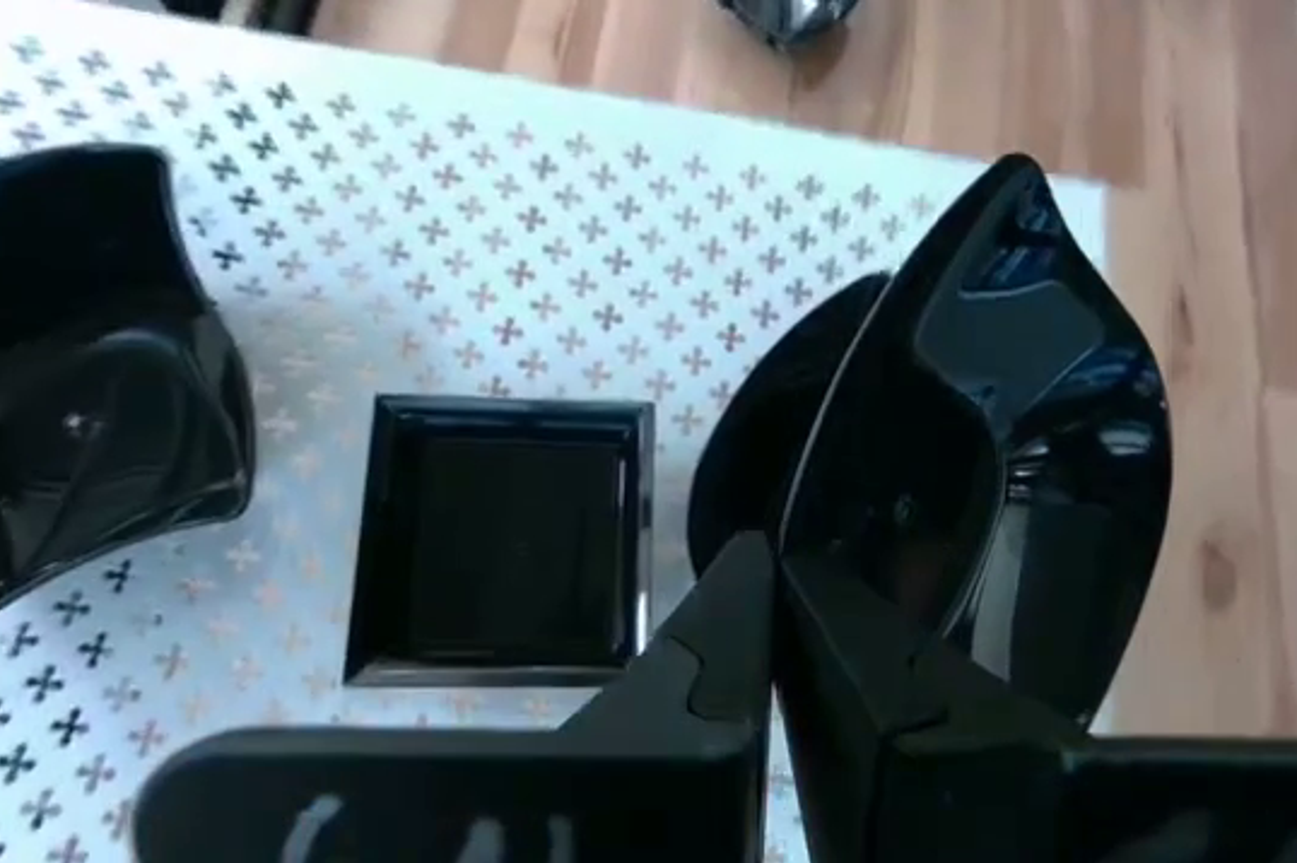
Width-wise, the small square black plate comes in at 6.2 cm.
